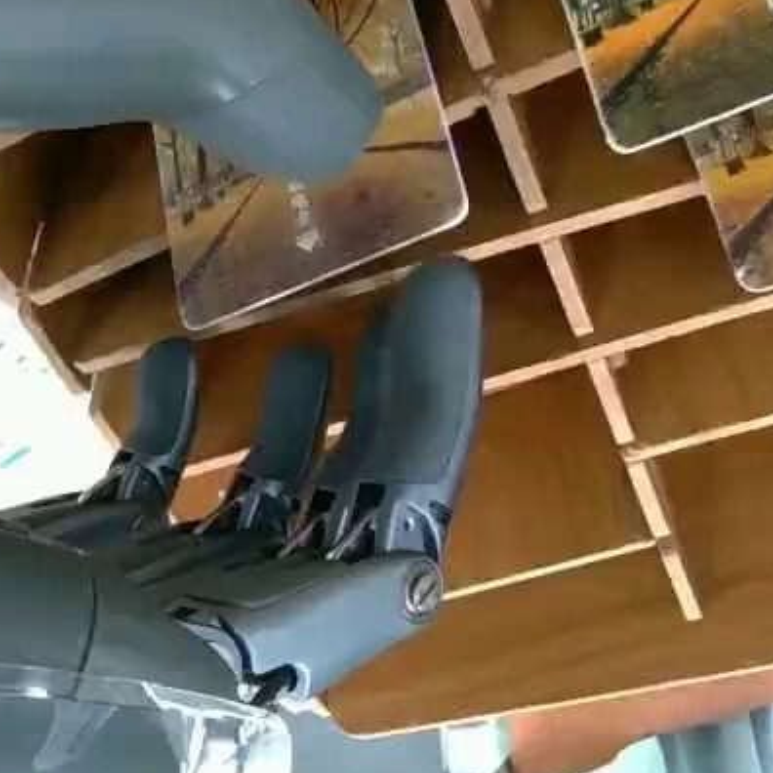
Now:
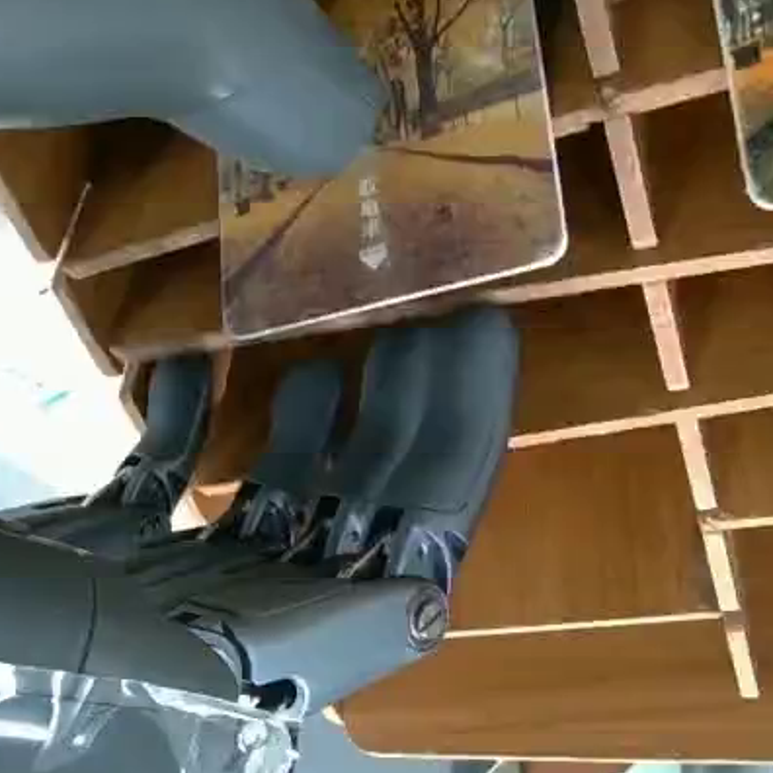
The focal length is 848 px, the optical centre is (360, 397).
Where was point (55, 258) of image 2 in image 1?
[20, 287]
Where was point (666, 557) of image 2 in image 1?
[600, 498]
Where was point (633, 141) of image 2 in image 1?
[514, 119]
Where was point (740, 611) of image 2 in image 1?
[671, 536]
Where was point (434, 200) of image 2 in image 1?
[353, 187]
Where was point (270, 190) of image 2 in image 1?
[211, 199]
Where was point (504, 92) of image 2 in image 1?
[401, 92]
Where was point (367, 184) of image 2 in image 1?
[295, 182]
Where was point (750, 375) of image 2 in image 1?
[642, 315]
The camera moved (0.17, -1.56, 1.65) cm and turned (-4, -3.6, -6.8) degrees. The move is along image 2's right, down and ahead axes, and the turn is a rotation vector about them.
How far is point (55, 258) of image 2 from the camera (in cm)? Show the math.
Same point in image 1: (20, 287)
Lens distortion: small
With the camera's turn undone = (20, 287) rotated by (4, 3.6, 6.8) degrees = (95, 193)
Parallax in y = 193 − 258 = -65 px
Pixels from centre = 193 − 397 = -204 px
Depth = (focal length × move down − pixels from centre × move ahead) ÷ parallax = (848 × (-1.56) − (-204) × 1.65) ÷ (-65) = (-1322.88 − (-336.6)) ÷ (-65) = -986.28 ÷ (-65) = 15.2 cm
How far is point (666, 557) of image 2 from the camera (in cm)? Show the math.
Same point in image 1: (600, 498)
Lens distortion: small
With the camera's turn undone = (600, 498) rotated by (4, 3.6, 6.8) degrees = (646, 471)
Parallax in y = 471 − 557 = -86 px
Pixels from centre = 471 − 397 = 74 px
Depth = (focal length × move down − pixels from centre × move ahead) ÷ parallax = (848 × (-1.56) − 74 × 1.65) ÷ (-86) = (-1322.88 − 122.1) ÷ (-86) = -1444.98 ÷ (-86) = 16.8 cm
